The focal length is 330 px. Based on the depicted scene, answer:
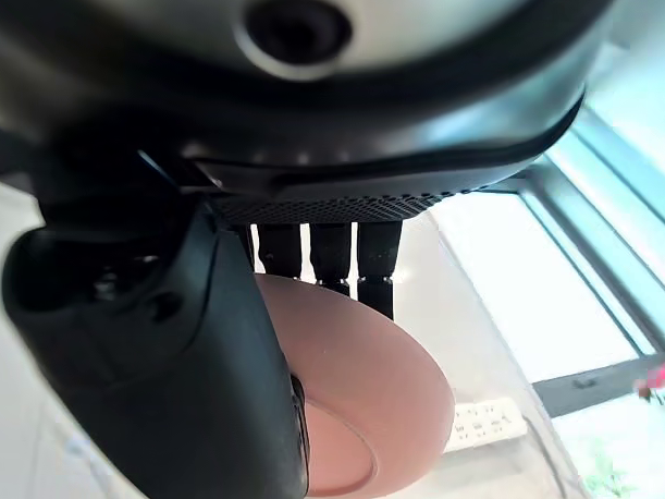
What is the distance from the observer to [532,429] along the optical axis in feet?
2.07

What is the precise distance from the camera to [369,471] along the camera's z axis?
0.15m

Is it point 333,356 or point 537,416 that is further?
point 537,416

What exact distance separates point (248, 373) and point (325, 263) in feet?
0.23

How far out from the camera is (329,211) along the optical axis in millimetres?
81

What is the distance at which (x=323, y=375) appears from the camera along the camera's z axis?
0.364 feet

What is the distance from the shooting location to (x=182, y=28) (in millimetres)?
41

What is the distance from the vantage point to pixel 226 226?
7.0 cm

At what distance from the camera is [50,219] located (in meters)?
0.05

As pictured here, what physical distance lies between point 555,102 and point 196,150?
59 millimetres

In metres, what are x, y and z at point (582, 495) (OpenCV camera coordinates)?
(0.454, 0.445, 0.571)

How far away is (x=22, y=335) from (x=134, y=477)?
33mm

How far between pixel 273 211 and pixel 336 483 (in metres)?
0.15

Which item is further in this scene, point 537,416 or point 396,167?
point 537,416

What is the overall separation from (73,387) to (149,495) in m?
0.03

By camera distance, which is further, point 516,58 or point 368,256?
point 368,256

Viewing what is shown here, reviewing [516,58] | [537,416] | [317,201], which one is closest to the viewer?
[516,58]

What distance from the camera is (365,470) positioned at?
5.95 inches

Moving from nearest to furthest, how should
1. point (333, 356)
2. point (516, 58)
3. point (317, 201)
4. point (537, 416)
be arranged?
point (516, 58) → point (317, 201) → point (333, 356) → point (537, 416)

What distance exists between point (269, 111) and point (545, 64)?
1.62 inches

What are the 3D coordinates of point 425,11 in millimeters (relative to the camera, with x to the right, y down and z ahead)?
(12, -30, 42)

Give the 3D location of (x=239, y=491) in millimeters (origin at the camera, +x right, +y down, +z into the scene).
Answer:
(-21, 54, 72)

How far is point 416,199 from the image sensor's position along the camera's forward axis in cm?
7.6
